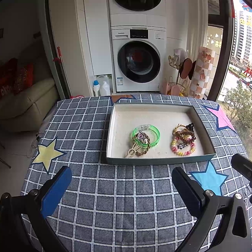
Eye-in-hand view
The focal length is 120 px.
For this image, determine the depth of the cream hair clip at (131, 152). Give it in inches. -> ~11.7 inches.
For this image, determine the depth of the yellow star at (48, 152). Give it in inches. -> ~12.1 inches.
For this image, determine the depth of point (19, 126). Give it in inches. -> ~36.3 inches.
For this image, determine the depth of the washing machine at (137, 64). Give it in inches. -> ~47.5 inches.
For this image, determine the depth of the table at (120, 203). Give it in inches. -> ~8.5 inches.
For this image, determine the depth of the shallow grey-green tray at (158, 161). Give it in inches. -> ~10.4 inches.
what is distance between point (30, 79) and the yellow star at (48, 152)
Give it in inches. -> ~54.2 inches.
